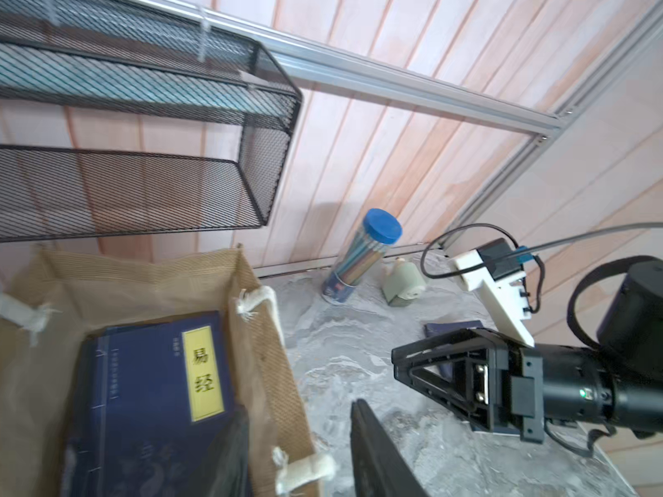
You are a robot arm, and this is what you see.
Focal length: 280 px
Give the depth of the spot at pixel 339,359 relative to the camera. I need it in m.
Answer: 0.511 m from the camera.
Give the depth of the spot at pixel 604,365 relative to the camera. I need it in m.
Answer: 0.239 m from the camera.
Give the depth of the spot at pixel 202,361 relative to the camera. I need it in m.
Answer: 0.305 m from the camera.
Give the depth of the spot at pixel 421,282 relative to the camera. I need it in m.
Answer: 0.601 m from the camera.
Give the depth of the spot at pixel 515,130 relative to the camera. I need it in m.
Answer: 0.687 m from the camera.
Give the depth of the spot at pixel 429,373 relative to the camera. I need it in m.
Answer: 0.273 m from the camera.
